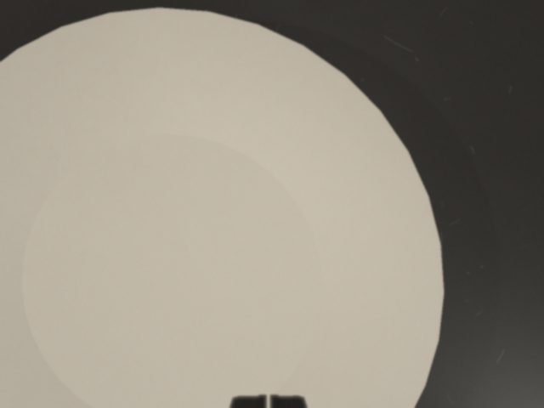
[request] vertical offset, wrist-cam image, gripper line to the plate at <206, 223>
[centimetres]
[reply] 3.7 cm up
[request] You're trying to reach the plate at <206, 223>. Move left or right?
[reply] Left
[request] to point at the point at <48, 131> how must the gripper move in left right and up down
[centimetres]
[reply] 10.3 cm left, then 8.1 cm up
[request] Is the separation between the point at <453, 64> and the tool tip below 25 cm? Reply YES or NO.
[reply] YES
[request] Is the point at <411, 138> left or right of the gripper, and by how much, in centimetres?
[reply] 7.0 cm right
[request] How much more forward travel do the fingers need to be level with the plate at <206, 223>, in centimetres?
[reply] Roughly 8.6 cm
